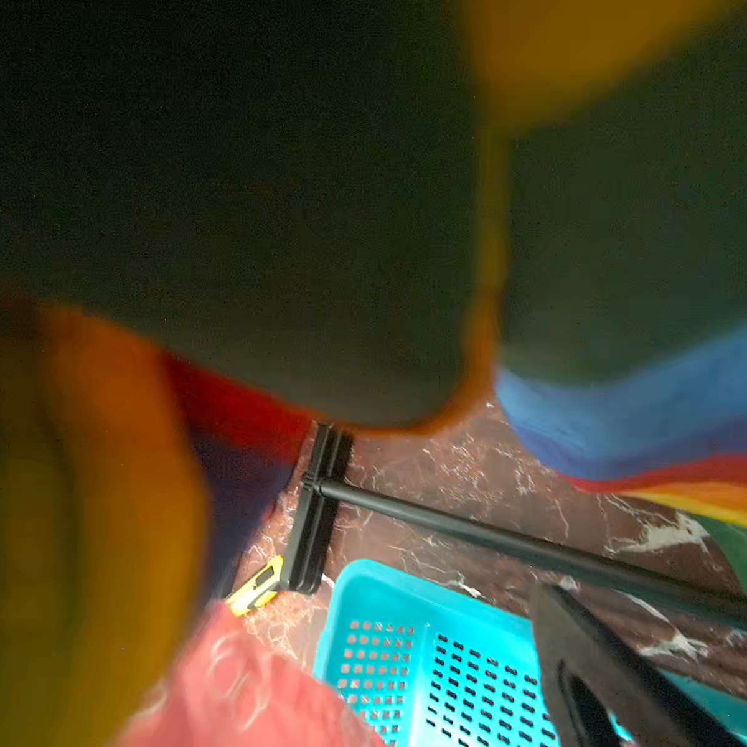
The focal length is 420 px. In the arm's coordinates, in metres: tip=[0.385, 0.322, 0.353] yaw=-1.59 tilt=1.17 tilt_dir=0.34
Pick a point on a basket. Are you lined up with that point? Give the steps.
Basket: at (427, 660)
Where the gripper would land if lowered vertically: (612, 648)
Offset right in the picture ≈ -0.152 m
Offset up in the picture ≈ -0.009 m
Picture right, in the arm's axes = (cos(yaw), sin(yaw)) = (cos(-1.59), sin(-1.59)) = (-0.019, -1.000)
Picture up, in the arm's axes = (-sin(yaw), cos(yaw)) = (1.000, -0.019)
Move = offset right · picture right + offset up · picture up = -0.152 · (-0.019, -1.000) + (-0.009) · (1.000, -0.019) = (-0.006, 0.152) m
New position = tip + move = (0.385, 0.322) + (-0.006, 0.152) = (0.379, 0.474) m
Length of the move = √((-0.006)² + 0.152²) = 0.152 m
Lined up (within 0.02 m)? 0.152 ≥ 0.02, so no
